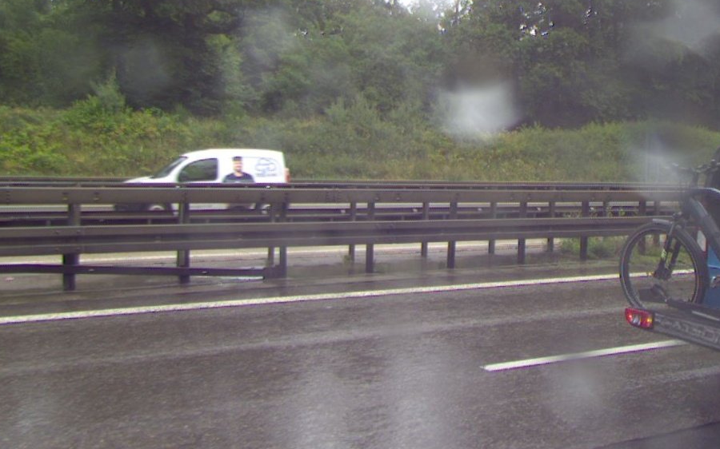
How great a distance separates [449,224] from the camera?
453 inches

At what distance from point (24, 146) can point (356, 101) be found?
16168 mm

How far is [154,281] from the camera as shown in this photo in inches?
392

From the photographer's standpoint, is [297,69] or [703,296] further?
[297,69]

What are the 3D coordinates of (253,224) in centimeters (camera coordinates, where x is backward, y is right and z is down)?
(-1029, -134, -2)

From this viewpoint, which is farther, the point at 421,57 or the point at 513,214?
the point at 421,57

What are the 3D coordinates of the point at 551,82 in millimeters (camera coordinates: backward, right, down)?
(-60504, 15168, -10772)

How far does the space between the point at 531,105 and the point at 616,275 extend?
59.5m

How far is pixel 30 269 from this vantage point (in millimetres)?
10557

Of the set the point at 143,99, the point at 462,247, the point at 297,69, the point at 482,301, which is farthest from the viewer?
the point at 297,69

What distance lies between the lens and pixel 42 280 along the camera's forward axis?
32.7 ft

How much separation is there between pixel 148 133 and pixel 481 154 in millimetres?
17726

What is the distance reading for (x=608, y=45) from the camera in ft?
179

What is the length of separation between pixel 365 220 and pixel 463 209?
10.8ft

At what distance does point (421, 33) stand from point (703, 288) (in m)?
52.1

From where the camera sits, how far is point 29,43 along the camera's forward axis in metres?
40.3

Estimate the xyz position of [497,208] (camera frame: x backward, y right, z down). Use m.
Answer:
(-14.12, 2.50, -0.27)

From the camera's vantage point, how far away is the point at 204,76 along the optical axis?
162 ft

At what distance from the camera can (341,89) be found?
51.7 metres

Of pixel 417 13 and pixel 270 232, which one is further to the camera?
pixel 417 13

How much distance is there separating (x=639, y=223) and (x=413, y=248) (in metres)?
8.27

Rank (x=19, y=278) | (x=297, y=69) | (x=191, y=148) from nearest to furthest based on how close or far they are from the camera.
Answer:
(x=19, y=278)
(x=191, y=148)
(x=297, y=69)

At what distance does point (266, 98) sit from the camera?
5623 centimetres
